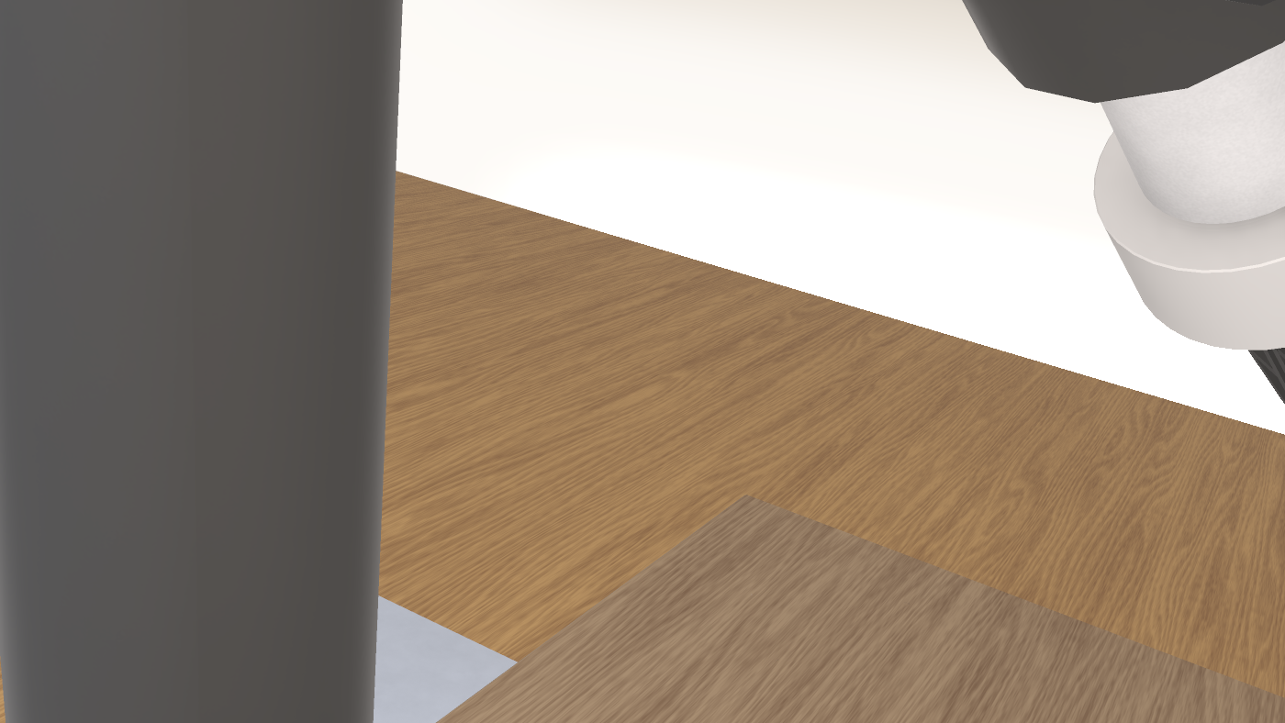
1. is the camera less than 47 centimeters away from the spot at pixel x=357, y=141
(yes/no)
Yes
2. Hey, which is nearer the camera, the spot at pixel x=707, y=303 or the spot at pixel x=222, y=627?
The spot at pixel x=222, y=627
3. How far are the spot at pixel x=707, y=303 and the spot at pixel x=357, y=141 from each other?
418.9 centimeters
4. Depth of the spot at pixel x=869, y=426 from the viewer?
351.8 centimeters
5. i need the depth for the spot at pixel x=1257, y=198
28.9 centimeters
6. Distance of the spot at pixel x=240, y=214 relative to the spot at pixel x=222, y=627?
8.3 centimeters
7. Estimate the distance from the camera to the spot at pixel x=160, y=277.
21.9 centimeters
